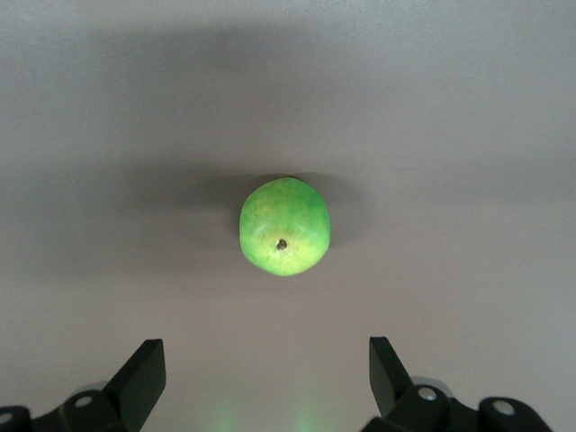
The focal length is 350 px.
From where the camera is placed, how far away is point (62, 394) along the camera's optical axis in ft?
1.624

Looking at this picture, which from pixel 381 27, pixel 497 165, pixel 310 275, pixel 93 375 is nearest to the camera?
pixel 381 27

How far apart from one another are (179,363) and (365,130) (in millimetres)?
371

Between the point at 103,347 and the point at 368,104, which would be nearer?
the point at 368,104

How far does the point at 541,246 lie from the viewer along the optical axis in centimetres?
34.5

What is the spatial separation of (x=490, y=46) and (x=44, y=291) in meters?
0.500

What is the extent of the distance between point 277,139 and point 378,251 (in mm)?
153

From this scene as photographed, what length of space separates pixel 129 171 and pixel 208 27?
0.145 meters

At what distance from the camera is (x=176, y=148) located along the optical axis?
0.305 m

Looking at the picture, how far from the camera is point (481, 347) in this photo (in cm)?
42.1

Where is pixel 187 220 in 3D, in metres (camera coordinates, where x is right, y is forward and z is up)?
(-0.101, 0.342, -0.003)

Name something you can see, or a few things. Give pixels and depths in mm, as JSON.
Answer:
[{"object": "apple", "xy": [283, 238], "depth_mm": 270}]

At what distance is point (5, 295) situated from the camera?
1.312 ft

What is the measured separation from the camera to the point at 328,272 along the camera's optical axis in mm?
369

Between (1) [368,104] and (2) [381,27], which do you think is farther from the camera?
(1) [368,104]

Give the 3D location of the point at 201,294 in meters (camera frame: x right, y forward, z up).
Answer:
(-0.100, 0.391, -0.087)

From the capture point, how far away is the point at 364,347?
42.7 cm

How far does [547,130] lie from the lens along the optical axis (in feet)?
0.943
